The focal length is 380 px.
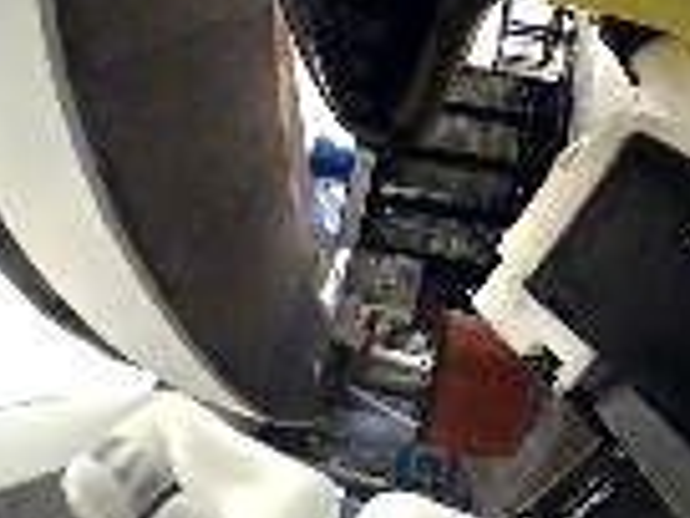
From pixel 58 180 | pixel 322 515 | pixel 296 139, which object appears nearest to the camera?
pixel 322 515

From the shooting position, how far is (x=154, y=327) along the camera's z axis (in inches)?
94.54

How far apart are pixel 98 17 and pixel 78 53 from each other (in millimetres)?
171

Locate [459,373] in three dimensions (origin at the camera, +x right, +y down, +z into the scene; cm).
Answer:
(86.4, 88.6, 281.6)

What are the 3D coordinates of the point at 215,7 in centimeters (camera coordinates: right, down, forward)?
(-73.7, -135.9, 183.5)

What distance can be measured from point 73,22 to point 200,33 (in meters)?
0.78

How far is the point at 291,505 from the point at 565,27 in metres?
4.51

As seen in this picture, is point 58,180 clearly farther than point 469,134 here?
No

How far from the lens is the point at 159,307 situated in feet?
7.08

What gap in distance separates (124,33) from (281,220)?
2080mm

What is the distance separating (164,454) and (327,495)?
18.4cm

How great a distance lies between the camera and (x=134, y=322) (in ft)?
8.11

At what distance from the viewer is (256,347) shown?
3.46 metres

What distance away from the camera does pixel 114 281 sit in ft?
6.87

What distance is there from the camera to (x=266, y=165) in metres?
2.85

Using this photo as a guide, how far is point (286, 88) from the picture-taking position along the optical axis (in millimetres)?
2802

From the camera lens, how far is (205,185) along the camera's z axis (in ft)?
7.48

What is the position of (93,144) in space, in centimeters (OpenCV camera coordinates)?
(-108.4, -47.9, 146.5)

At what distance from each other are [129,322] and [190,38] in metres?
1.86

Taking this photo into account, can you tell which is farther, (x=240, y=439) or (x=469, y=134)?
(x=469, y=134)

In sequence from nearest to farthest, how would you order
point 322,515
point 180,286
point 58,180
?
1. point 322,515
2. point 58,180
3. point 180,286

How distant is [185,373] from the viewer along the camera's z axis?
294.5 centimetres

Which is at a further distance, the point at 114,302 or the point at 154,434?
the point at 114,302
